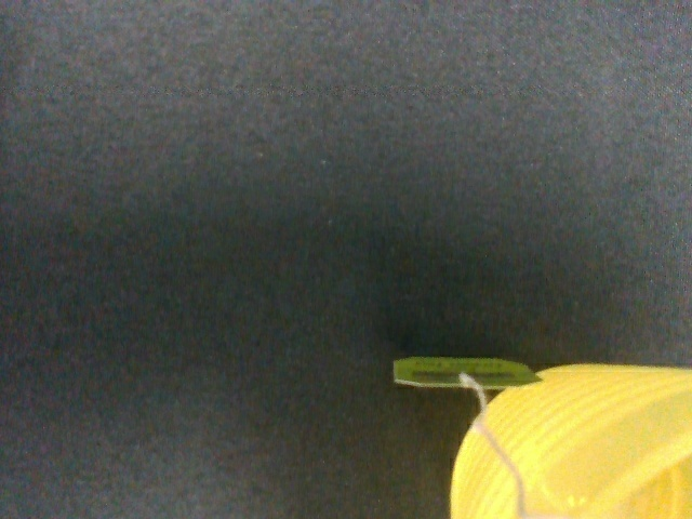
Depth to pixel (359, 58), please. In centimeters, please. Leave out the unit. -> 14.9
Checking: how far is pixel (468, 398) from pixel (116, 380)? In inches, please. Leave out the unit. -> 3.1
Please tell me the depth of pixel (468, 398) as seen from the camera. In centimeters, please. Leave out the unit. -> 14.7
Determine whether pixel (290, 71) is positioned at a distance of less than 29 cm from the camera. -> yes
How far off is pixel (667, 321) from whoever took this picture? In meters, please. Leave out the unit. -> 0.147
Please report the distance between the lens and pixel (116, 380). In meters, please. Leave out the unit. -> 0.149
